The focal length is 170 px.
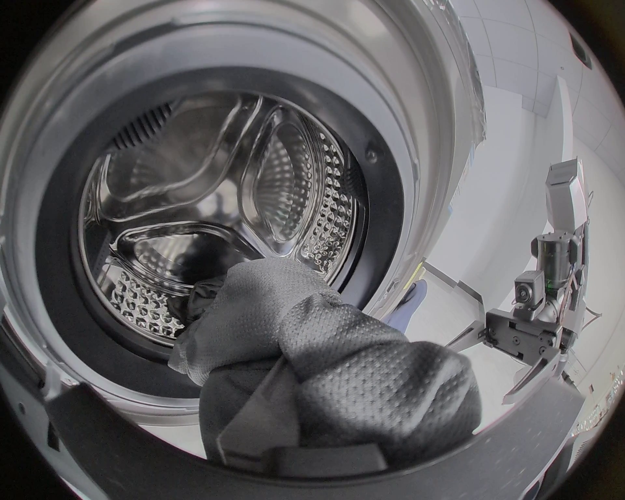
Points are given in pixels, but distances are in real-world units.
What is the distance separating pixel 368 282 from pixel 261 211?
0.907 feet

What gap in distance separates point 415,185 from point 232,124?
314mm

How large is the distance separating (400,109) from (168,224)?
15.53 inches

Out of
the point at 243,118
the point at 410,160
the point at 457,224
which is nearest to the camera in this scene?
the point at 410,160

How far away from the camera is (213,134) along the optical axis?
23.5cm

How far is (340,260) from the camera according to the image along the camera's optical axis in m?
0.26

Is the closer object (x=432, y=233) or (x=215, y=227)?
(x=432, y=233)

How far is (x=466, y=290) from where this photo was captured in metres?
1.80

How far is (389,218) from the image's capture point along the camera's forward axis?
0.15 meters

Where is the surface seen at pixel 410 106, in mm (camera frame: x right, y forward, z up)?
(67, 83, 98)

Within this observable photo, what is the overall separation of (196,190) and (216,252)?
15.0cm

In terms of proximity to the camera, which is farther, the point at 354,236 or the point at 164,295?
the point at 164,295

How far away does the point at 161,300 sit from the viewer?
0.28m

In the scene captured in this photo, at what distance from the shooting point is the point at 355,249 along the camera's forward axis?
0.764 feet

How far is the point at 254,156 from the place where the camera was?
29.6cm

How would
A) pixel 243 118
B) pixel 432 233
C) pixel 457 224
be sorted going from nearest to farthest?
pixel 432 233 < pixel 243 118 < pixel 457 224

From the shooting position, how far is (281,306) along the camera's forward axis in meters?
0.08

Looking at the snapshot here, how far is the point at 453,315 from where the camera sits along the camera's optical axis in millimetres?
1165

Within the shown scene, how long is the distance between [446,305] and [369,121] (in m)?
1.86

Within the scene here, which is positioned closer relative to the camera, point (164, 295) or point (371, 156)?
point (371, 156)

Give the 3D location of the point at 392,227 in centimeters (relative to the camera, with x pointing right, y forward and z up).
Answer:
(7.8, 15.4, 2.1)

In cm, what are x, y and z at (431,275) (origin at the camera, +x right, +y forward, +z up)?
(154.4, 190.3, -34.5)

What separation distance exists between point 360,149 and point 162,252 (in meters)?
0.41
